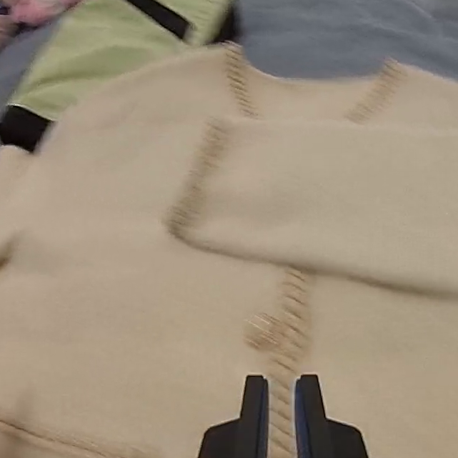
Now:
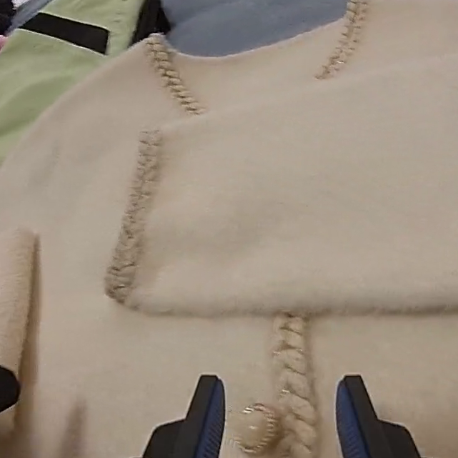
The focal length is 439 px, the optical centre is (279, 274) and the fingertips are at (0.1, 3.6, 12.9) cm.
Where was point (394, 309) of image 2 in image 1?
[372, 281]
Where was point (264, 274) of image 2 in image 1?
[286, 239]
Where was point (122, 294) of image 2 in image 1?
[177, 227]
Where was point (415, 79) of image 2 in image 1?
[417, 140]
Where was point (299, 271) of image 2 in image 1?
[311, 243]
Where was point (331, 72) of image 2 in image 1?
[359, 117]
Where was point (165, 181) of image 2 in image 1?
[224, 160]
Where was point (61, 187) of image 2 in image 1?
[132, 138]
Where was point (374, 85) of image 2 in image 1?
[387, 135]
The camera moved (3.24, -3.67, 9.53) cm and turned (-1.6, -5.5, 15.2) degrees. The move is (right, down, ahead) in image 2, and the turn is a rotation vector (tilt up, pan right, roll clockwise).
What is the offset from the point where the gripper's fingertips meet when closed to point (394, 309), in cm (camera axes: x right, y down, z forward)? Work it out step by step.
In image 1: (372, 281)
Lens distortion: small
Corrected for the turn = (372, 281) rotated by (1.6, 5.5, -15.2) degrees = (414, 238)
Parallax in y = 238 - 309 = -71 px
Pixels from centre = 238 - 274 = -36 px
Depth = (focal length * move down - pixels from centre * move ahead) / parallax = (439 * (-3.67) - (-36) * 9.53) / (-71) = (-1611.13 - (-343.08)) / (-71) = -1268.05 / (-71) = 17.9 cm
Right of the camera = (x - centre x) * depth / focal length = (394 - 279) * 17.9 / 439 = 4.7 cm
Down from the camera = (y - centre y) * depth / focal length = (309 - 274) * 17.9 / 439 = 1.4 cm
Offset = (right, down, depth) - fingertips = (4.7, 1.4, 17.9) - (0.1, 3.6, 12.9) = (4.6, -2.2, 5.0) cm
Between the fingers? no
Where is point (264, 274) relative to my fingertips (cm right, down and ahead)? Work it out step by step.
In image 1: (286, 239)
Lens distortion: small
Corrected for the turn = (286, 239) rotated by (1.6, 5.5, -15.2) degrees = (317, 220)
Parallax in y = 220 - 274 = -54 px
Pixels from centre = 220 - 274 = -54 px
Depth = (focal length * move down - pixels from centre * move ahead) / parallax = (439 * (-3.67) - (-54) * 9.53) / (-54) = (-1611.13 - (-514.62)) / (-54) = -1096.51 / (-54) = 20.3 cm
Right of the camera = (x - centre x) * depth / focal length = (264 - 279) * 20.3 / 439 = -0.7 cm
Down from the camera = (y - centre y) * depth / focal length = (274 - 274) * 20.3 / 439 = 0.0 cm
Offset = (right, down, depth) - fingertips = (-0.7, 0.0, 20.3) - (0.1, 3.6, 12.9) = (-0.8, -3.6, 7.4) cm
Between the fingers? no
